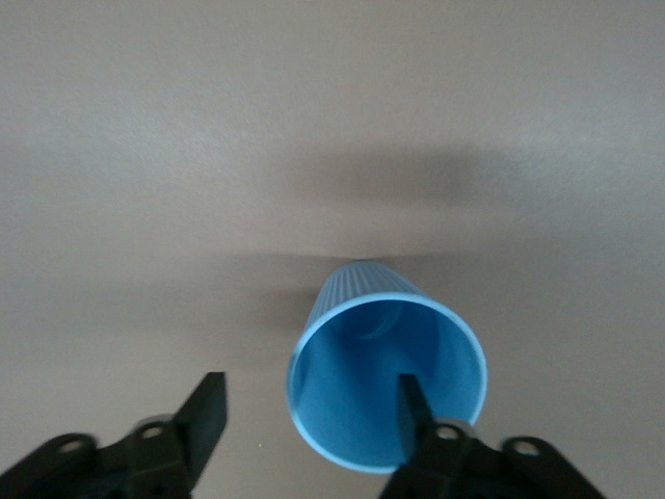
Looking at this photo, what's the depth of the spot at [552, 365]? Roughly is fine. 11 inches
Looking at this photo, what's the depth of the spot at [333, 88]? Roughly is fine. 9 inches
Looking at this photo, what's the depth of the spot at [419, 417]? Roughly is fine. 5 inches
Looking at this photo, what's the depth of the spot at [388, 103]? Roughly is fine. 9 inches
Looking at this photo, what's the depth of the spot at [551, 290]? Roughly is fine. 10 inches
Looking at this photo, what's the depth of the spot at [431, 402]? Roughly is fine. 7 inches
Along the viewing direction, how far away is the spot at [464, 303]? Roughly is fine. 10 inches
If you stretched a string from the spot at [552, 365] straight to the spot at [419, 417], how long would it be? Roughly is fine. 8 inches
